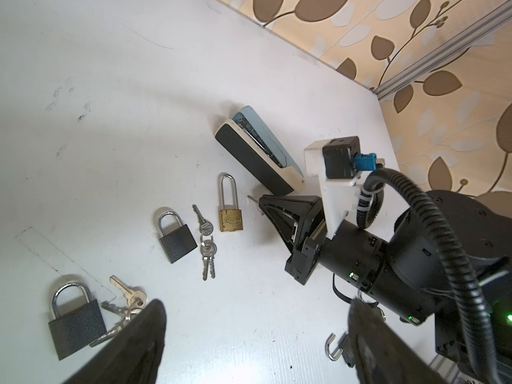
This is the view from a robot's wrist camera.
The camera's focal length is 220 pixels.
If a person carried the dark padlock at (76, 328) to the small brass padlock at (231, 223), would they be moving it farther from the camera or closer to the camera? -> Farther.
Toward the dark padlock at (76, 328): must the small brass padlock at (231, 223) shift left or right in the frame? -> Left.
Direction in the image for moving the dark padlock at (76, 328) to the small brass padlock at (231, 223)? Answer up or down. -> Up.
